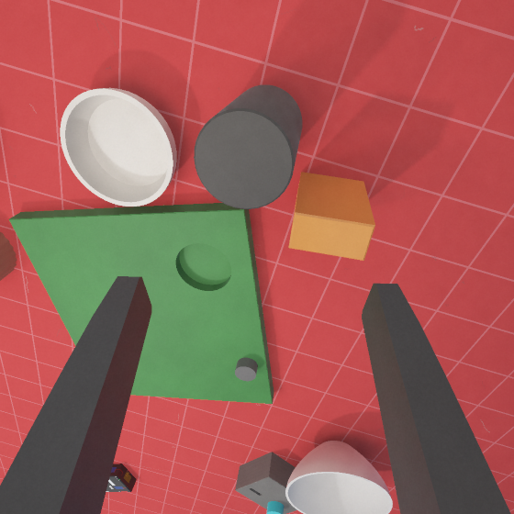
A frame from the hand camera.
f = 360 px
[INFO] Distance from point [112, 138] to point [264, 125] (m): 0.126
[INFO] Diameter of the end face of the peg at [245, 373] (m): 0.018
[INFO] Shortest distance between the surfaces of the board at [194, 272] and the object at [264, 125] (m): 0.029
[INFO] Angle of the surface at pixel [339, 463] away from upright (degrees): 21
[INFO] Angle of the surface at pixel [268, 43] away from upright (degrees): 90
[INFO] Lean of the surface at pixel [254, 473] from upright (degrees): 0
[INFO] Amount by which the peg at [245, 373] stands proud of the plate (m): 0.010
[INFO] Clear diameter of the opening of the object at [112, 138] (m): 0.062
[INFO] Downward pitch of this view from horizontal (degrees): 56
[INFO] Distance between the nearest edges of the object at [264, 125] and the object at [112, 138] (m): 0.030
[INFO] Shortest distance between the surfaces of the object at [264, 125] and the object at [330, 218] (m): 0.014
